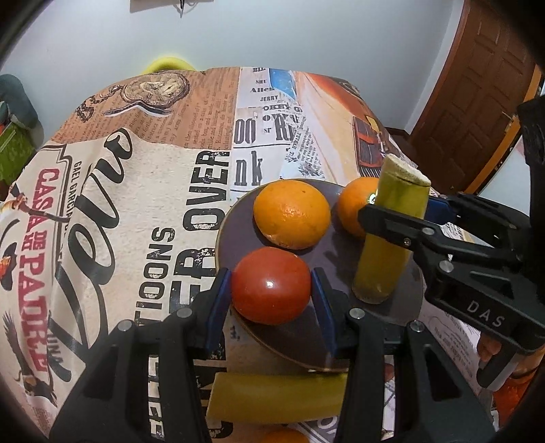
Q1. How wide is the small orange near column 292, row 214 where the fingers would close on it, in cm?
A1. 6.0 cm

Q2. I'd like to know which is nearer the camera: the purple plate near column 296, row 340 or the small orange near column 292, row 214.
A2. the purple plate

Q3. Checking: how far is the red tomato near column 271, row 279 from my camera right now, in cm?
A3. 10.3 cm

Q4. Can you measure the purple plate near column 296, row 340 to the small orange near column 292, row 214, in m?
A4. 0.090 m

